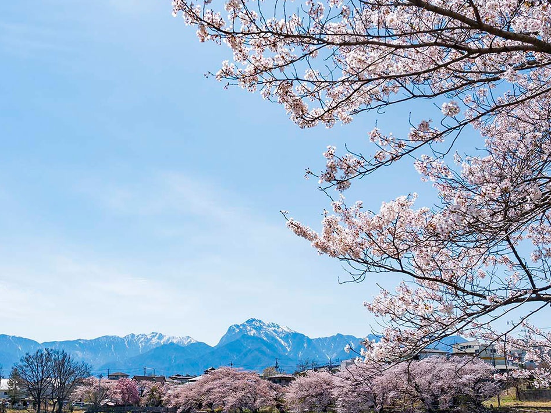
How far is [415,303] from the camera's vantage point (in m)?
5.69

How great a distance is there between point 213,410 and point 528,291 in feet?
172

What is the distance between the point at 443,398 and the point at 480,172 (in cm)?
3873

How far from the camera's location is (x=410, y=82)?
4.94 m

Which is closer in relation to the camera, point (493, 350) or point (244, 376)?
point (493, 350)

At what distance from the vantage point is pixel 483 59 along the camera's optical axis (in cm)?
525

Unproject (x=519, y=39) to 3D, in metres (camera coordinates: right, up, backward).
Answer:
(1.66, 1.15, -3.77)

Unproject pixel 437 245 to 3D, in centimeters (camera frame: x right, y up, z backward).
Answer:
(165, -42, -535)

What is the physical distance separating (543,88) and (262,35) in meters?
3.05

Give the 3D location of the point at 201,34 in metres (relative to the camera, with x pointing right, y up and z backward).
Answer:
(-0.69, 1.54, -4.41)

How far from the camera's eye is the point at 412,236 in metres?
6.01

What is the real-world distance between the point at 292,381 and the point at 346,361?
7.51 meters

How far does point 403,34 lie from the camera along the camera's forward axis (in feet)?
12.2

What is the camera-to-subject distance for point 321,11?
15.1 feet

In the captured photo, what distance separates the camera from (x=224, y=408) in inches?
1952

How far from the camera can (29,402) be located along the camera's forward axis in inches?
2255

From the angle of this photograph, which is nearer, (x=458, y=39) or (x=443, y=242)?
(x=458, y=39)

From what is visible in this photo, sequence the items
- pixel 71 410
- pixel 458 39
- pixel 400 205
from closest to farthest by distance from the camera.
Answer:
pixel 458 39, pixel 400 205, pixel 71 410

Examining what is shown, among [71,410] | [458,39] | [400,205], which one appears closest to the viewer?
[458,39]

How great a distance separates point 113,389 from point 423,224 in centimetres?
6370

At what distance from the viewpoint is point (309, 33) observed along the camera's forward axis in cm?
415

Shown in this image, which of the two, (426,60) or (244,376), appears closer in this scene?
(426,60)

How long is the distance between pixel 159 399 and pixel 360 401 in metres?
28.2
